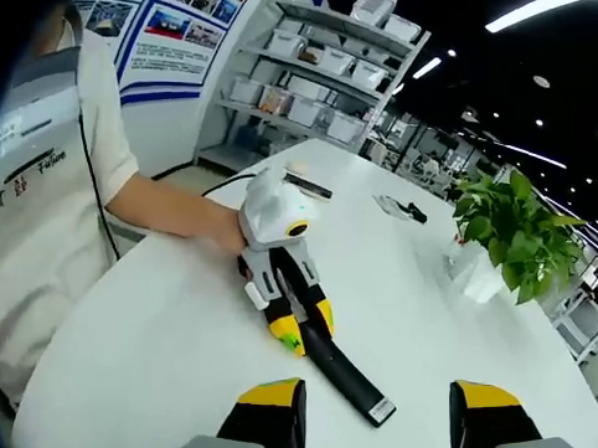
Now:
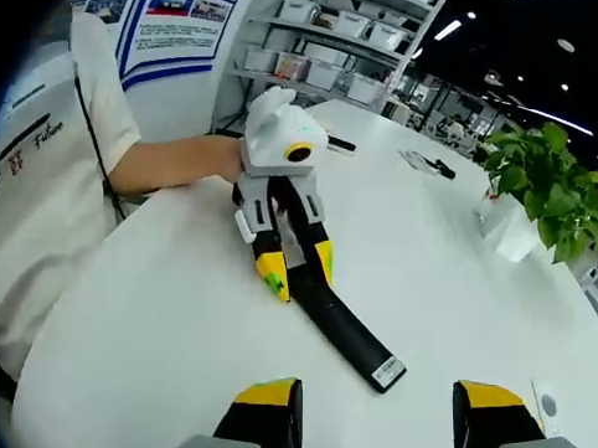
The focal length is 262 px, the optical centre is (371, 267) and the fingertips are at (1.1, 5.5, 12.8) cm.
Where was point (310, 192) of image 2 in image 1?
[304, 258]
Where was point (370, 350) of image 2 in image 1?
[366, 393]
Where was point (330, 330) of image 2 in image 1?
[333, 377]
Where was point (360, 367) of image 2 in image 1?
[358, 406]
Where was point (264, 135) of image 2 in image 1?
[266, 215]
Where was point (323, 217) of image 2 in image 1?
[318, 279]
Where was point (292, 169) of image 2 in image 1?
[289, 240]
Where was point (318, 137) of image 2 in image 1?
[312, 213]
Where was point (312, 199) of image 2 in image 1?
[306, 264]
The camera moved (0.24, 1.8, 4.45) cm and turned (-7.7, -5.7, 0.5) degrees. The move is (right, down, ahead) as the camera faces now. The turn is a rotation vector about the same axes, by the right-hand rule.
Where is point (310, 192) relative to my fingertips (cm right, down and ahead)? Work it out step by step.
In image 1: (304, 258)
Lens distortion: too large to triangulate
Depth by eye ≈ 28.3 cm
Right of the camera ≈ -6.8 cm
Down from the camera ≈ -8.5 cm
Offset = (right, down, depth) − fingertips = (-6.8, -8.5, 28.3) − (1.1, 5.5, 12.8) = (-7.9, -14.0, 15.5) cm
Between the fingers? no
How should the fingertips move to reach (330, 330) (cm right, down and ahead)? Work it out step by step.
In image 1: (333, 377)
Lens distortion: too large to triangulate
Depth by eye ≈ 22.6 cm
Right of the camera ≈ -3.6 cm
Down from the camera ≈ 5.6 cm
Offset = (right, down, depth) − fingertips = (-3.6, 5.6, 22.6) − (1.1, 5.5, 12.8) = (-4.7, 0.1, 9.8) cm
Between the fingers? no
